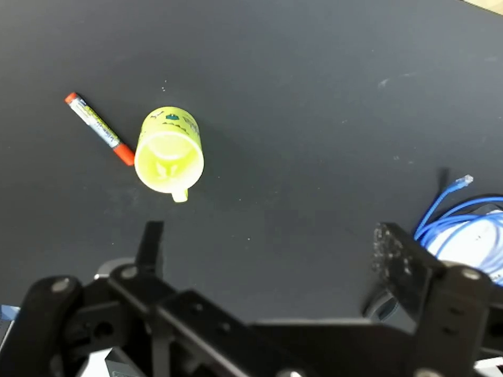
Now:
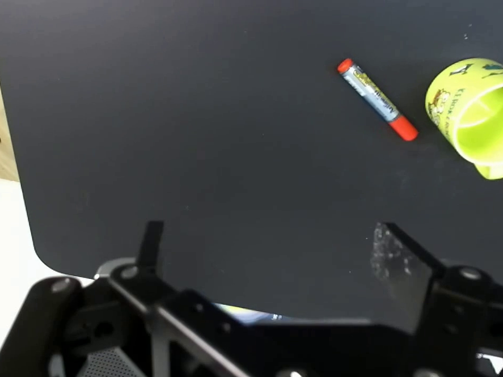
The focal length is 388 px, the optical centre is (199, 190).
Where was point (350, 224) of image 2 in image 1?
[97, 232]
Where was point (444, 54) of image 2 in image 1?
[151, 100]
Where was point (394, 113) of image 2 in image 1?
[115, 142]
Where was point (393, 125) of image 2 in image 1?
[116, 151]
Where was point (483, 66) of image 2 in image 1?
[167, 115]
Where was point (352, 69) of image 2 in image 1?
[76, 101]
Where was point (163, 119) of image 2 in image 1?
out of view
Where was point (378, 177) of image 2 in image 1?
[114, 193]
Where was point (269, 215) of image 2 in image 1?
[24, 222]
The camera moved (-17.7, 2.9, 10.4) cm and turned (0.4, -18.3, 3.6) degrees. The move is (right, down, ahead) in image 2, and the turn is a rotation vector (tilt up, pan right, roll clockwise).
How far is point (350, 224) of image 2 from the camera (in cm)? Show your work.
In image 1: (97, 232)
Lens distortion: small
With the camera's turn undone = (97, 232) rotated by (-0.4, 18.3, -3.6) degrees = (226, 236)
Parallax in x = 226 − 350 = -124 px
Pixels from centre = 226 − 199 = 27 px
Depth = (focal length × move right − pixels from centre × move ahead) ÷ parallax = (388 × (-17.7) − 27 × 10.4) ÷ (-124) = (-6867.6 − 280.8) ÷ (-124) = -7148.4 ÷ (-124) = 57.6 cm
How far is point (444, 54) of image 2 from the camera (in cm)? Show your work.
In image 1: (151, 100)
Lens distortion: small
With the camera's turn undone = (151, 100) rotated by (-0.4, 18.3, -3.6) degrees = (270, 101)
Parallax in x = 270 − 444 = -174 px
Pixels from centre = 270 − 199 = 71 px
Depth = (focal length × move right − pixels from centre × move ahead) ÷ parallax = (388 × (-17.7) − 71 × 10.4) ÷ (-174) = (-6867.6 − 738.4) ÷ (-174) = -7606 ÷ (-174) = 43.7 cm
